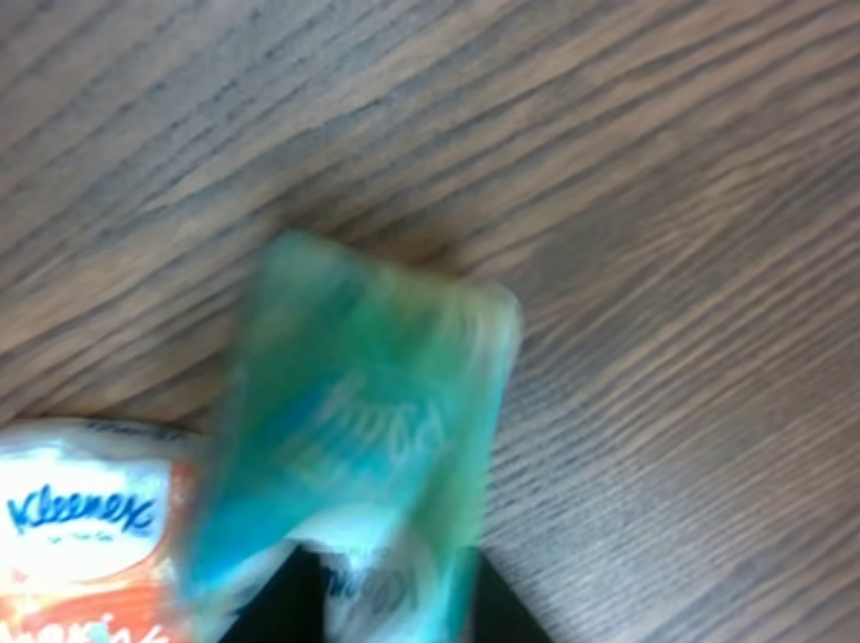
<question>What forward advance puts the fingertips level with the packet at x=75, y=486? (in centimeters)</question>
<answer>3.1</answer>
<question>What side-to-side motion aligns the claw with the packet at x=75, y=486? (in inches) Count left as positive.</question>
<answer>2.5</answer>
